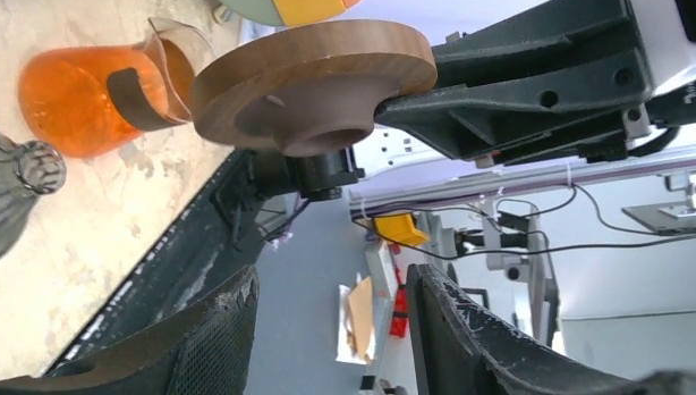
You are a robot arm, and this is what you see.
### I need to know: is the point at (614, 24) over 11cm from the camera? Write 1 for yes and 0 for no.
1

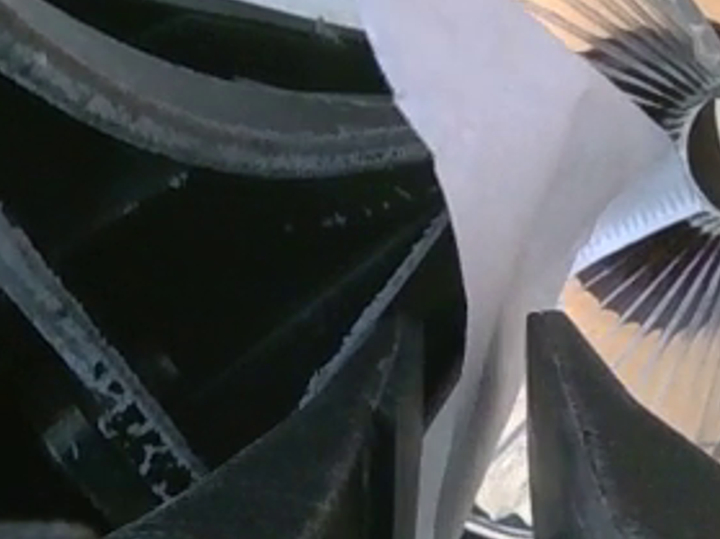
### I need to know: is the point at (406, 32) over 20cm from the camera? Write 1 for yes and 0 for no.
0

